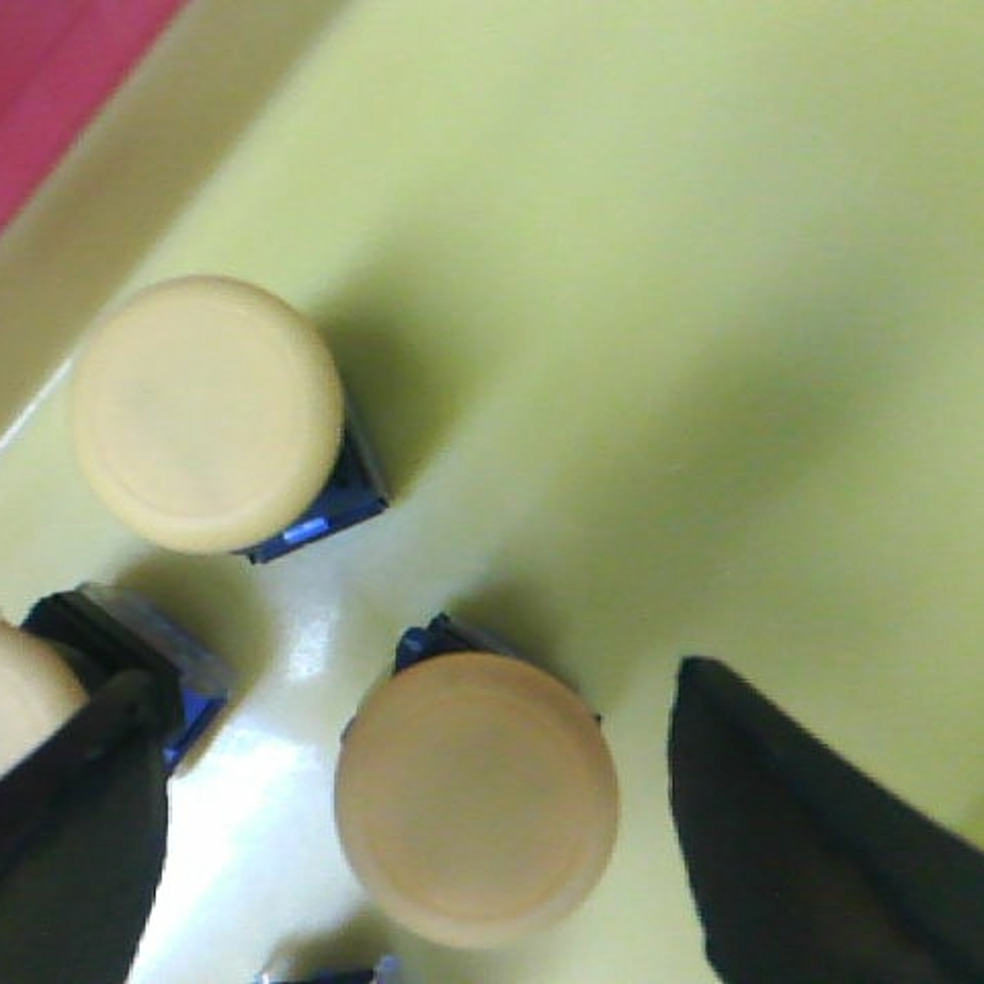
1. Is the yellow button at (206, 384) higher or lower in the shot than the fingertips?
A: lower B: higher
B
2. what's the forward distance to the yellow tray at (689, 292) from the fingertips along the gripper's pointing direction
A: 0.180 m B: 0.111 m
B
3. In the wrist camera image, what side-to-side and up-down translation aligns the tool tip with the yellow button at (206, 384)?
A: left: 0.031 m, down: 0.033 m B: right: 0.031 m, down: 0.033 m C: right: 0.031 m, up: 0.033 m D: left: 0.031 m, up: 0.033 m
D
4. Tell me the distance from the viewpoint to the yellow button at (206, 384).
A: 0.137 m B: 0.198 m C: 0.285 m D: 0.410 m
A
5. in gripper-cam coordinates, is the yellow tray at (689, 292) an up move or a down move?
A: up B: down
A
